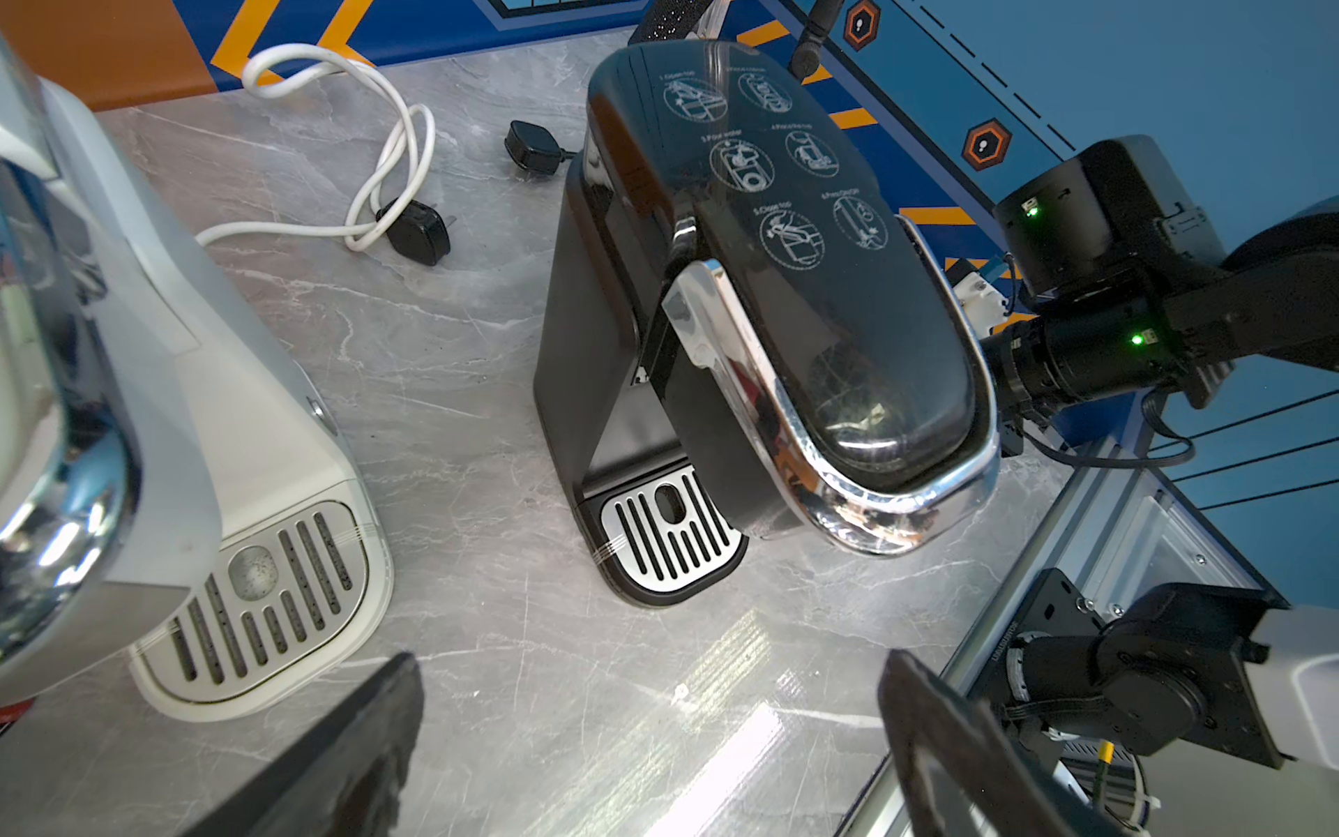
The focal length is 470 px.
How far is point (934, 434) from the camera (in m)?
0.14
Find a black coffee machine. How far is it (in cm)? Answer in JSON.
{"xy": [764, 393], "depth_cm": 13.4}
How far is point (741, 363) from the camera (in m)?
0.14
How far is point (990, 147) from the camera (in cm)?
50.6
